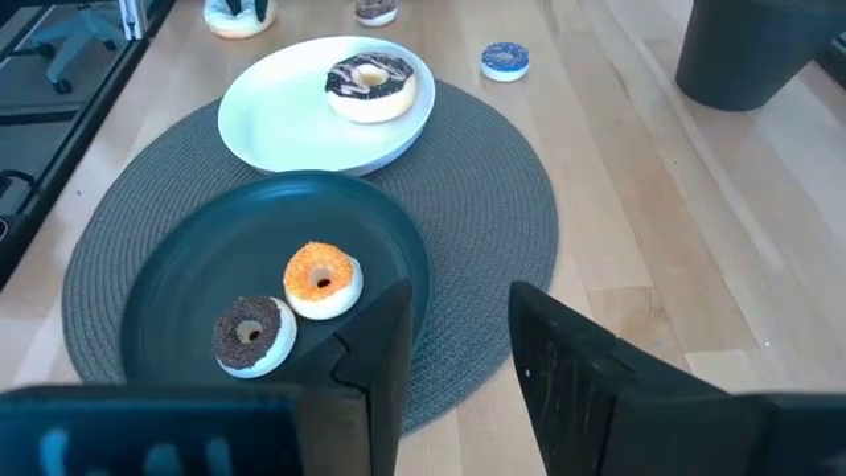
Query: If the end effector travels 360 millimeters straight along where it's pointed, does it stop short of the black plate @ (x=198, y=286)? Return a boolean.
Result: False
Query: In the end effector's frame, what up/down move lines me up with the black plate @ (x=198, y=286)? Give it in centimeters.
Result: 7.8 centimeters down
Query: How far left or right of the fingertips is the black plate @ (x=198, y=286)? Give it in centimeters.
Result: 16.4 centimeters left
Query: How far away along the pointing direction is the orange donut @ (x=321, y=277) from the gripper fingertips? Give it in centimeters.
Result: 15.4 centimeters
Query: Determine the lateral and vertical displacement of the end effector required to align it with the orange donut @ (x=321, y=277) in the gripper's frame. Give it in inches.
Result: 3.0 inches left; 2.6 inches down
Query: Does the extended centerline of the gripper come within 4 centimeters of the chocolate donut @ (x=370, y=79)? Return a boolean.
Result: False
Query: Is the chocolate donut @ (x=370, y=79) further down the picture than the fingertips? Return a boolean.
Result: False
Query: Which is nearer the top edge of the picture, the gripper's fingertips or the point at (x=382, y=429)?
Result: The gripper's fingertips
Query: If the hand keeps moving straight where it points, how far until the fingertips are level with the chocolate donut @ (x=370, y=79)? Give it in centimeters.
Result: 30.8 centimeters
